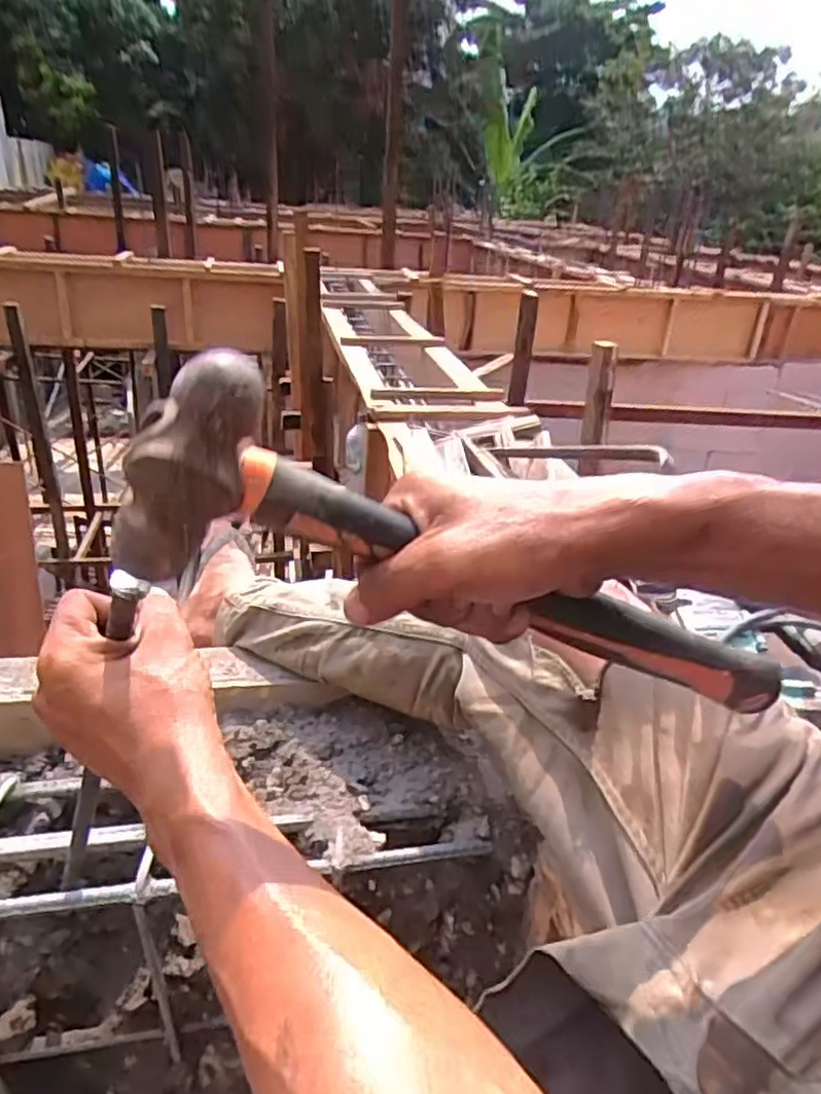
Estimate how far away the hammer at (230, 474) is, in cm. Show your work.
Opposite edges: (110, 591), (781, 671)
Physical size across the view: about 32.9 cm
Size in pixels = sqrt((781 - 110)^2 + (671 - 591)^2) = 676 px
Focal length: about 680 px
Depth = focal length * physical size / size in pixels = 680 * 32.9 / 676 = 33.1 cm
